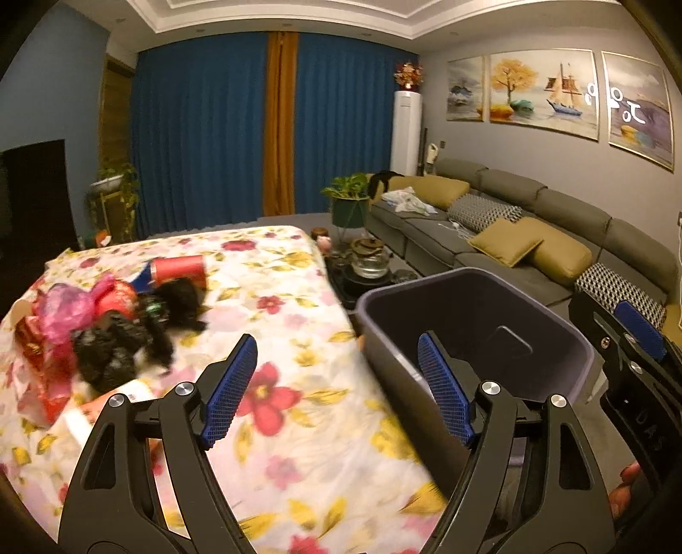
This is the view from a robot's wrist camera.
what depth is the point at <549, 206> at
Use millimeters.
~1414mm.

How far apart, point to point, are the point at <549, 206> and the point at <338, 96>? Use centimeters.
~258.6cm.

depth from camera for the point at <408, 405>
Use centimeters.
~19.0cm.

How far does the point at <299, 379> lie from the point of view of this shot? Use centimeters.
~23.9cm.

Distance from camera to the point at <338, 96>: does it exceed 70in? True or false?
True.

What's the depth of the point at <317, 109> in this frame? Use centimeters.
~266.7cm.

